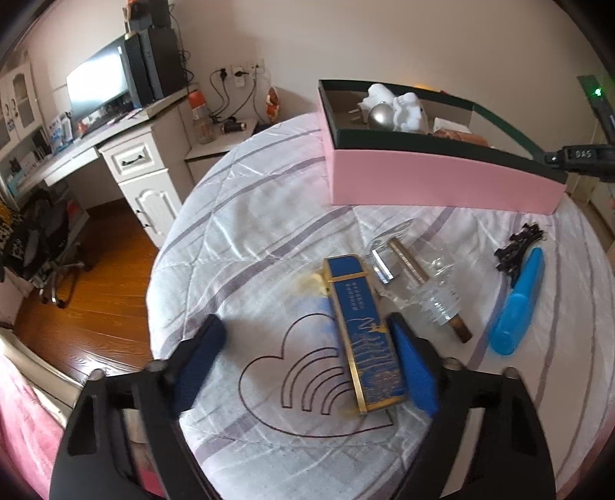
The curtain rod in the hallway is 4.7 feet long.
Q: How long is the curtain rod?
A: The curtain rod is 4.7 feet long.
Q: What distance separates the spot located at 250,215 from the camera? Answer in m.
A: 0.166
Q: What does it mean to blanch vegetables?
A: Boil briefly, then cool in ice water
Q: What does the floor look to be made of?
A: Brown wood
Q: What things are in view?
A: Blue and gold box, pink and green box, bright blue object, black clip-like item, quilted cloth, monitor, desk, chair, gripper
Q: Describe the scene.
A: A gripper reaches toward a small blue and gold box on a round surface covered with a white, striped quilted cloth. A pink and dark green box, a bright blue object and a few other small items sit nearby. Behind them is a white desk with a lit monitor, and a dark chair stands on a wooden floor.
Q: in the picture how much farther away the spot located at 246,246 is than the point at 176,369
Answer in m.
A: 0.080
